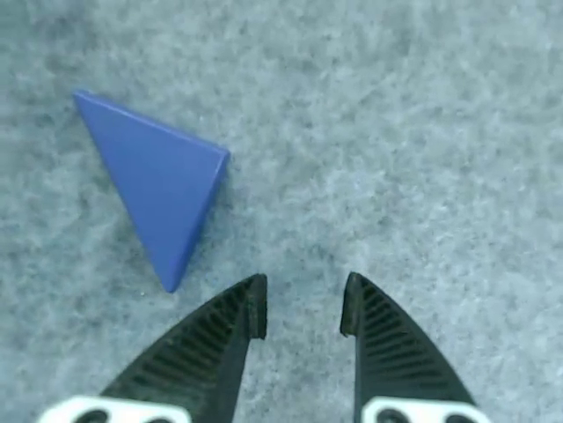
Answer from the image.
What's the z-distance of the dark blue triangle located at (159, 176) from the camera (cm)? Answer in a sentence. Along the camera's viewing axis, the dark blue triangle located at (159, 176) is 11.3 cm out.
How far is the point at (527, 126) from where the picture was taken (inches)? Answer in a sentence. In camera coordinates, the point at (527, 126) has a depth of 4.7 in.
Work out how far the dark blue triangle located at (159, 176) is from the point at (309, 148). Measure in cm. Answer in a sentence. The actual distance between the dark blue triangle located at (159, 176) and the point at (309, 148) is close to 4.5 cm.
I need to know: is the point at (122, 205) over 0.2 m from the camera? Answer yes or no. no
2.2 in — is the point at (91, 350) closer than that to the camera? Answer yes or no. no
